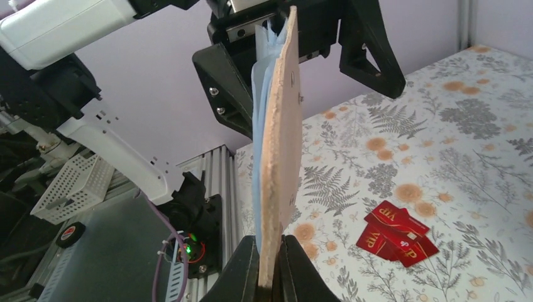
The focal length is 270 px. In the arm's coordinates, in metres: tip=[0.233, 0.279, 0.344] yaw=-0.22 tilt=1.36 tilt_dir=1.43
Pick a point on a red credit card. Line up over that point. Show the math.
Red credit card: at (373, 242)
Spot straight below the gripper: below the picture
Offset right in the picture ≈ 0.041 m
Offset up in the picture ≈ 0.197 m
Picture right, in the arm's axes = (cos(yaw), sin(yaw)) = (cos(-0.22), sin(-0.22)) = (0.976, -0.218)
Picture up, in the arm's axes = (-sin(yaw), cos(yaw)) = (0.218, 0.976)
Move = offset right × picture right + offset up × picture up = 0.041 × (0.976, -0.218) + 0.197 × (0.218, 0.976) = (0.083, 0.183) m
Goal = tip + move = (0.233, 0.279) + (0.083, 0.183) = (0.316, 0.462) m
Distance to move = √(0.083² + 0.183²) = 0.201 m
Lined up before moving (within 0.02 m)? 0.201 ≥ 0.02, so no
